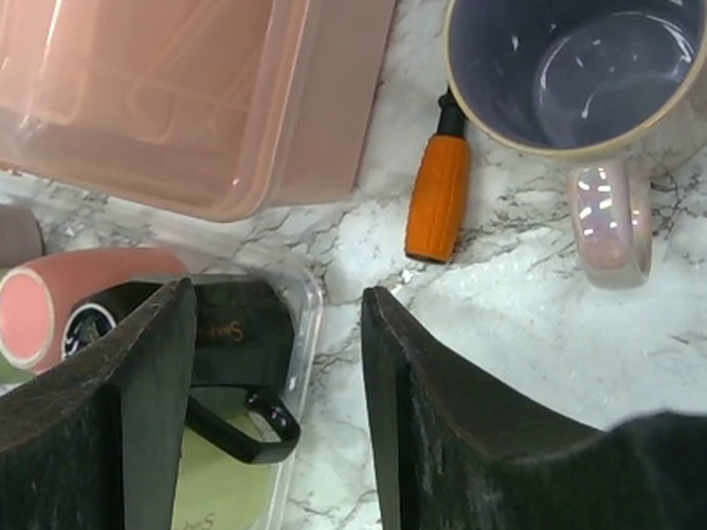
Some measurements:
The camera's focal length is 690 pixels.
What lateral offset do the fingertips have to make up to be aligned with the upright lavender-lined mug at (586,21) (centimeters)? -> 13.6 cm to the right
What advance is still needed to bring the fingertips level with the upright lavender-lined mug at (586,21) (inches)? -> Around 7.3 in
